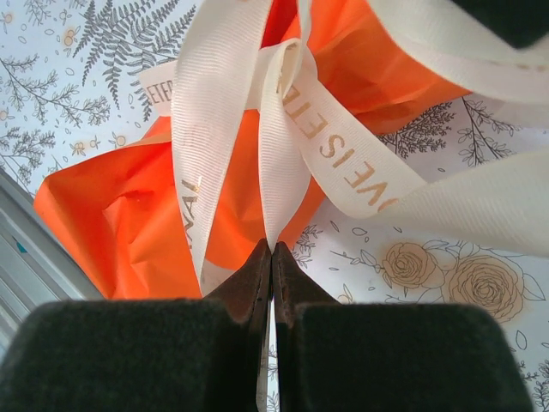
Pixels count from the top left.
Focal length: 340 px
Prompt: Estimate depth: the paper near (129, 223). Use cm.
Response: about 18.7 centimeters

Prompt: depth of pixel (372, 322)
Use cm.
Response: about 3.4 centimeters

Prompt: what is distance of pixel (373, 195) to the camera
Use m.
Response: about 0.124 meters

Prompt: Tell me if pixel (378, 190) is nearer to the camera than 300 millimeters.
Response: yes

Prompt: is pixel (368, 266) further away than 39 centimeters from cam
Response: no

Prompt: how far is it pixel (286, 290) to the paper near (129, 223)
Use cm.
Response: about 13.0 centimeters

